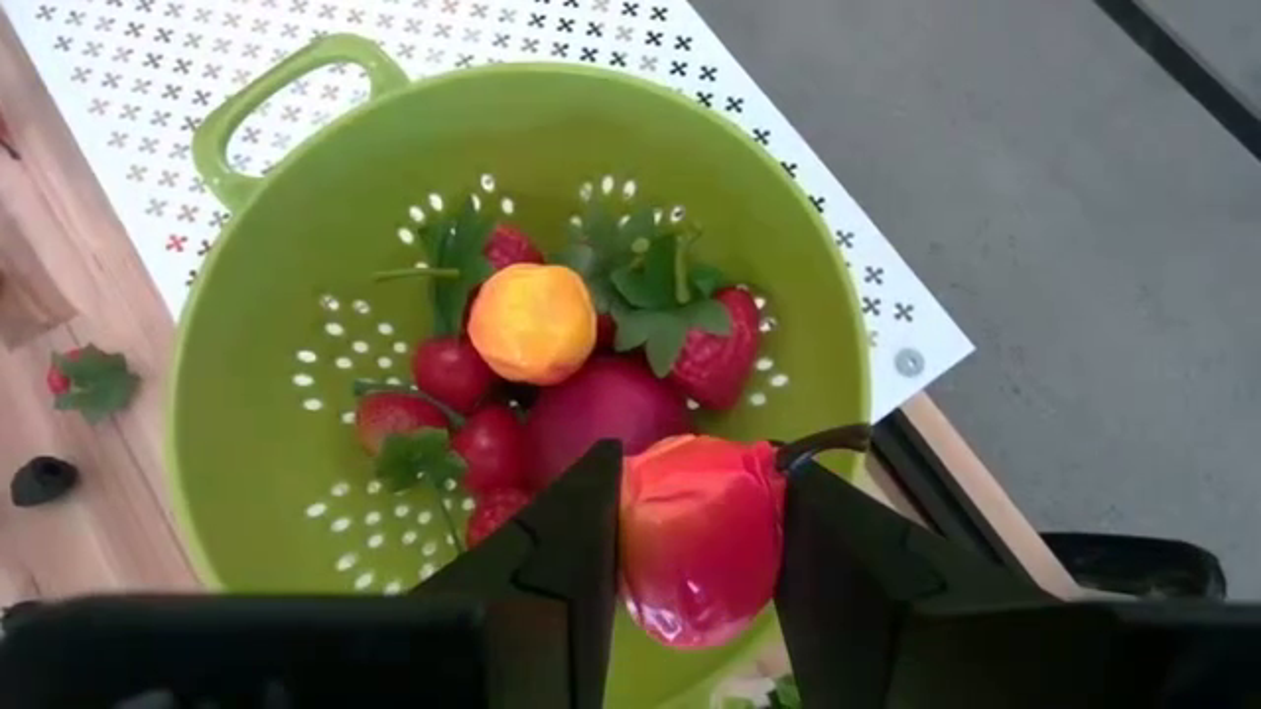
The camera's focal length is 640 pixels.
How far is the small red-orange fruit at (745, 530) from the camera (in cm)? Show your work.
Real span: about 2.5 cm
Edge pixels: (741, 441), (750, 618)
Span in pixels = sqrt((750 - 741)^2 + (618 - 441)^2) = 177 px
Distance from the camera = focal length * real span / span in pixels = 640 * 2.5 / 177 = 9.0 cm
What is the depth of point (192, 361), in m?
0.14
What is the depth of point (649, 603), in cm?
8.9
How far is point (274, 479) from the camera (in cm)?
15.1
